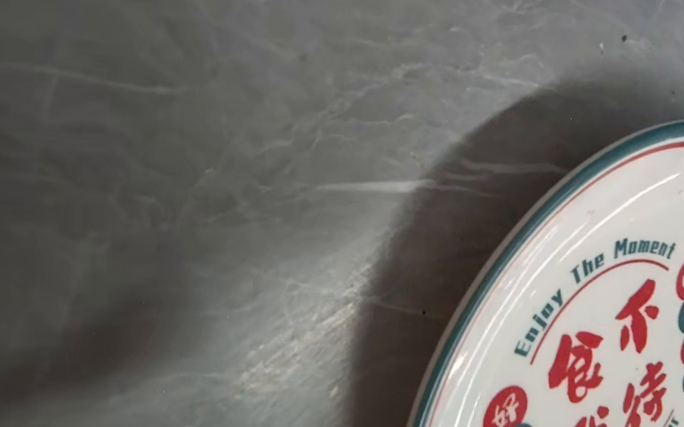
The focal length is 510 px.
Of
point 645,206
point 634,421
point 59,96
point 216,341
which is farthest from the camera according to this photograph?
point 634,421

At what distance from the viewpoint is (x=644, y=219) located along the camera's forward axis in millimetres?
158

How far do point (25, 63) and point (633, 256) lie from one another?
172mm

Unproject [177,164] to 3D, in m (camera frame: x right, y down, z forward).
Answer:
(-0.033, -0.010, 0.121)

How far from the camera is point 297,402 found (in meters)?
0.14

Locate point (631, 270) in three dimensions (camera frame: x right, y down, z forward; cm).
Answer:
(10.5, 2.0, 16.5)

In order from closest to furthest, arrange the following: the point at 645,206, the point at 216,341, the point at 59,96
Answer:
1. the point at 59,96
2. the point at 216,341
3. the point at 645,206

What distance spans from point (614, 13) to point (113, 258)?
0.15 m

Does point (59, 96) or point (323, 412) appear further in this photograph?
point (323, 412)

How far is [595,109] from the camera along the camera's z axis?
15.0 cm

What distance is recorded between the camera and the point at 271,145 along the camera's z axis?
125mm

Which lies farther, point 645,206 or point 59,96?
point 645,206

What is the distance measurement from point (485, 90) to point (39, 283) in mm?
109

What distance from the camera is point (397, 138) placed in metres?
0.13

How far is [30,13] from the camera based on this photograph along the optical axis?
0.11 metres

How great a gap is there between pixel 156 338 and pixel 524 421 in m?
0.12

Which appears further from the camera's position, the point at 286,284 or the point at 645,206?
the point at 645,206

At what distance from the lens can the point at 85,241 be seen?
12.0 centimetres

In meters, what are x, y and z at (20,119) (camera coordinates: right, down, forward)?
(-0.056, -0.016, 0.112)

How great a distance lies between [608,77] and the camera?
5.85 inches

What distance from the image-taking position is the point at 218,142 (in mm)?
122

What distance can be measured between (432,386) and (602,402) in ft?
0.31
